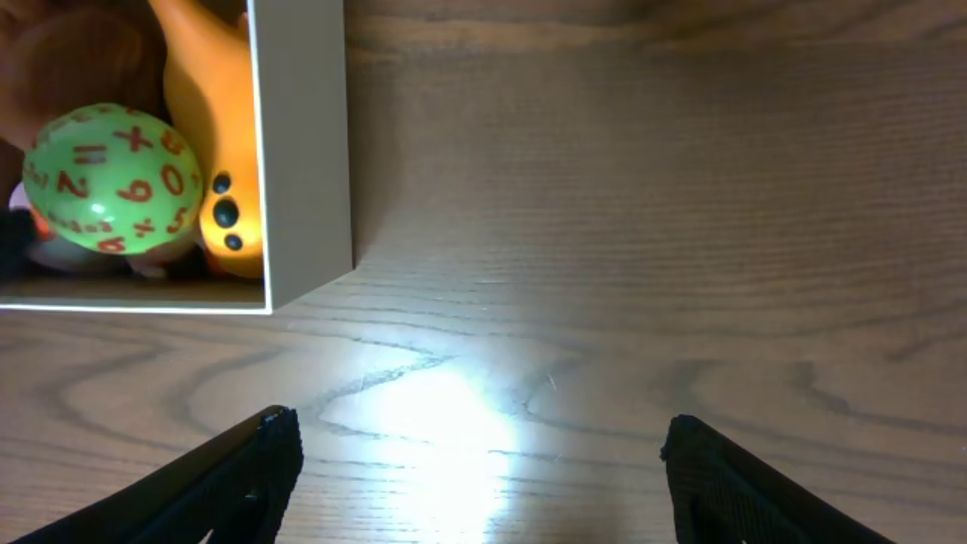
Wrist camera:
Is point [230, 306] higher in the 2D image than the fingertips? Yes.
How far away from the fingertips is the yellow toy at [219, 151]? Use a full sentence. The separation between the fingertips and the yellow toy at [219, 151] measures 0.214 metres.
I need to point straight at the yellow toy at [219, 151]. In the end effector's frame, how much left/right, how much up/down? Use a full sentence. Aligning the claw with the yellow toy at [219, 151] in the gripper's frame takes 0.128 metres to the left and 0.024 metres up.
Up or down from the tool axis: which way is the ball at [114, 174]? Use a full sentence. To aim directly at the ball at [114, 174], the end effector must shift, in its own frame, up.
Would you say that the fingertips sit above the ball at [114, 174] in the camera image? No.
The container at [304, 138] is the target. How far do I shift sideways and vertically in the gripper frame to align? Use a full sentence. In the tool frame, pointing the fingers straight at the container at [304, 138] calls for a shift of 0.085 metres to the left and 0.031 metres up.
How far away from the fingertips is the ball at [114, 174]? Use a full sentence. The separation between the fingertips and the ball at [114, 174] measures 0.194 metres.
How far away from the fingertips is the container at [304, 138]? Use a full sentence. The separation between the fingertips and the container at [304, 138] measures 0.190 metres.
